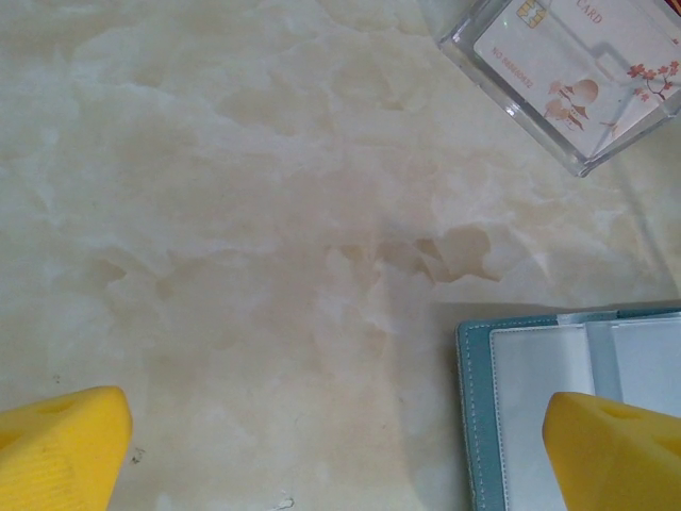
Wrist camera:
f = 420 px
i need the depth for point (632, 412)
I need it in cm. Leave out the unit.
7.9

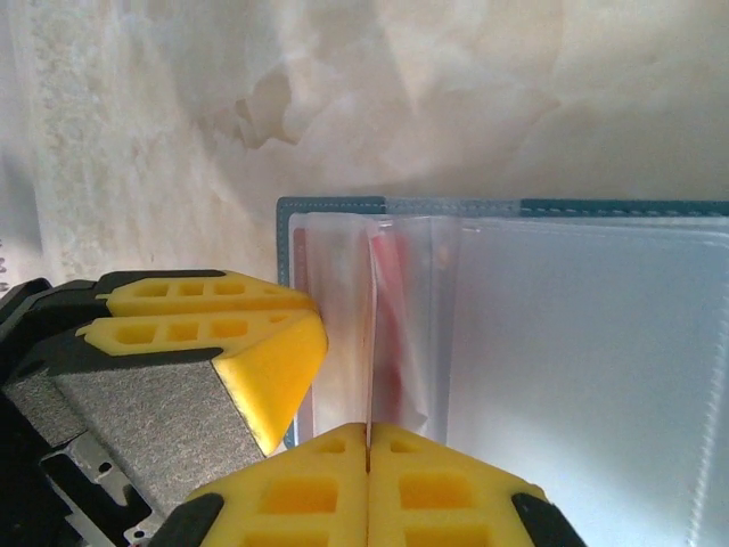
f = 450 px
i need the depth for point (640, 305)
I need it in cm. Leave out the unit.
8.6

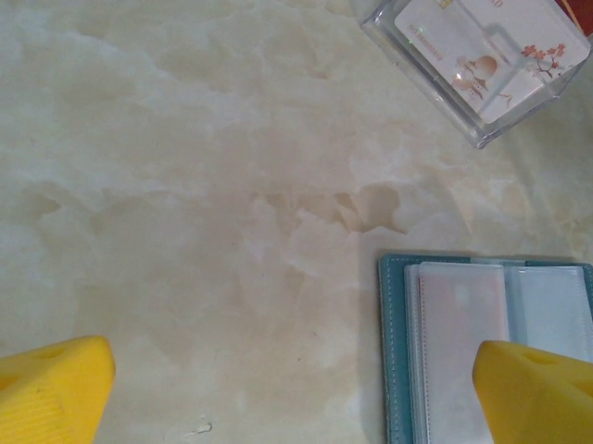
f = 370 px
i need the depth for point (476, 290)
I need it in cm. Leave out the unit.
19.2

